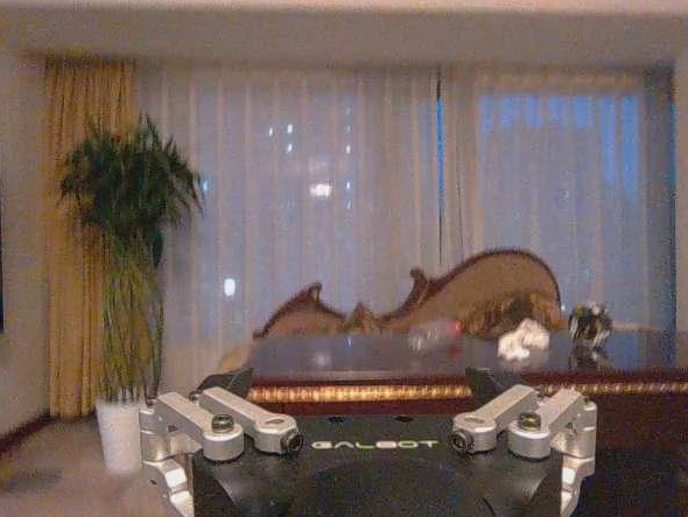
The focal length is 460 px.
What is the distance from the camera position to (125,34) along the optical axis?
8.488 feet

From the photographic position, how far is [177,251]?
3138mm

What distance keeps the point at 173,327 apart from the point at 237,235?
76.9 cm

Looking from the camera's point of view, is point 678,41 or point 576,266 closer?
point 678,41

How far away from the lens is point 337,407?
0.838 m

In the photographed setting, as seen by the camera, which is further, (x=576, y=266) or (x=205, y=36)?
(x=576, y=266)

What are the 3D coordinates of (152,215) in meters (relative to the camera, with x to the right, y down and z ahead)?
(-0.999, -0.224, 2.375)

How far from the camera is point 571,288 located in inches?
129.09

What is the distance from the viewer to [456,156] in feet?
10.756

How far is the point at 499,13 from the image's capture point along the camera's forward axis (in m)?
2.354

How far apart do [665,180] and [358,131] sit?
88.24 inches

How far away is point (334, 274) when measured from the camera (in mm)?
3230

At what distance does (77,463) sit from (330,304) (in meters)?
1.747

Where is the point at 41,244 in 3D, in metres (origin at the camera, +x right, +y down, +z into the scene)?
(-1.949, -0.090, 2.906)

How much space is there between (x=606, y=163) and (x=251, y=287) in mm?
2693

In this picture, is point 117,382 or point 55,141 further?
point 55,141

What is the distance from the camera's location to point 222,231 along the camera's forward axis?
316.9 cm

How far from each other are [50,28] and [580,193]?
3489mm

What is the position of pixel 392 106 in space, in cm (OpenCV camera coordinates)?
(33.6, -105.6, 322.9)

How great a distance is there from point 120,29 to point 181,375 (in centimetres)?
214.8

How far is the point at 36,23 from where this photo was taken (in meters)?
2.446
